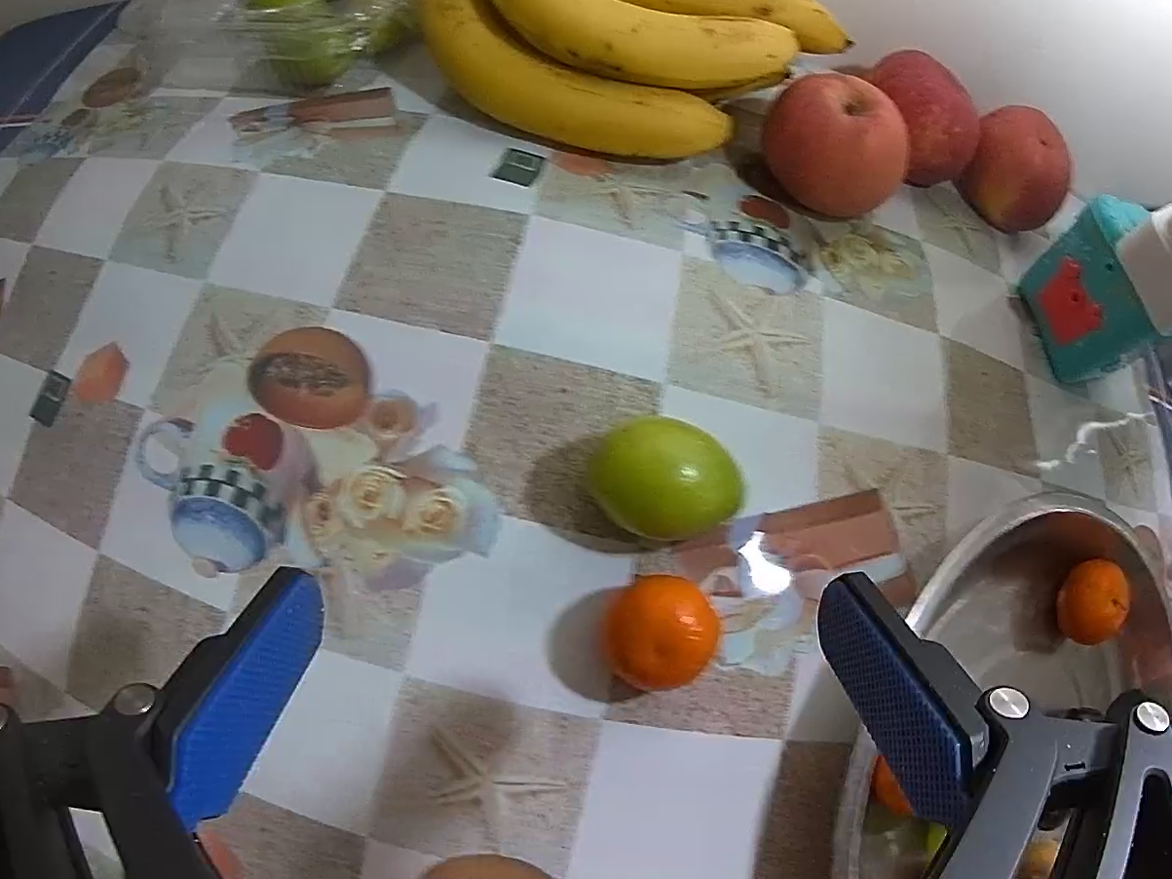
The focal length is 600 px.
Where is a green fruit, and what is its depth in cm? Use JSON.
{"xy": [661, 477], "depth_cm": 17.7}
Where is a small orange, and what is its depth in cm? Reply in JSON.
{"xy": [661, 628], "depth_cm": 16.2}
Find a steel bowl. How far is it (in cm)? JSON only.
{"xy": [985, 601], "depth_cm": 19.8}
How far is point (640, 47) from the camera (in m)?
0.226
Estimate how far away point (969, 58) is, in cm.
28.1
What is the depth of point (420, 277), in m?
0.232
